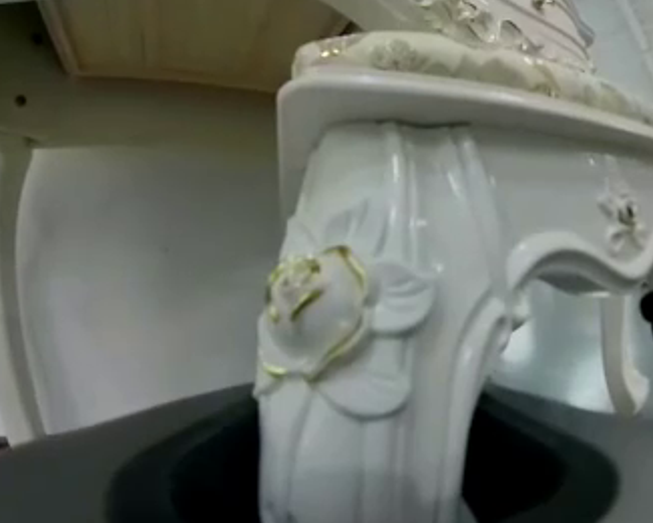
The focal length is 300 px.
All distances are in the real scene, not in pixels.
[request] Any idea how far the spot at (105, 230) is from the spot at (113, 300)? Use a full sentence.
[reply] The spot at (105, 230) and the spot at (113, 300) sit about 11 centimetres from each other.
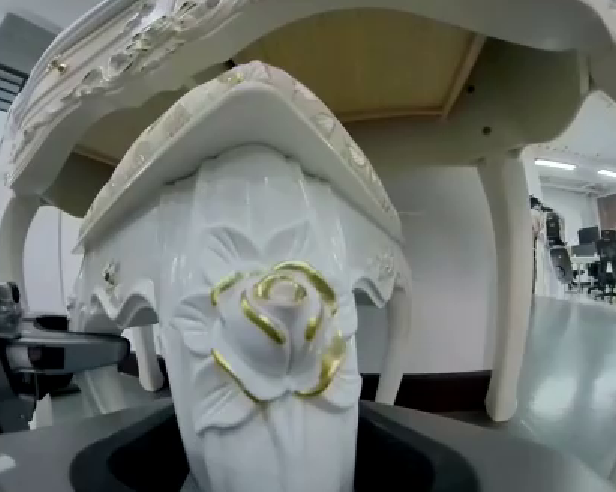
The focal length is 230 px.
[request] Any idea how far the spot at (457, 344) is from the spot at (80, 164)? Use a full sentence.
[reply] The spot at (457, 344) and the spot at (80, 164) sit about 89 centimetres from each other.
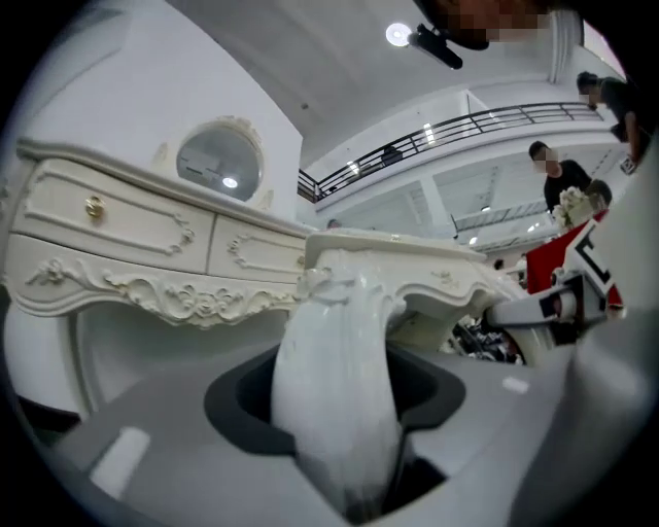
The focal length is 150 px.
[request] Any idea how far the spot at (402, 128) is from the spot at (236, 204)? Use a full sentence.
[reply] The spot at (402, 128) and the spot at (236, 204) sit about 448 centimetres from each other.
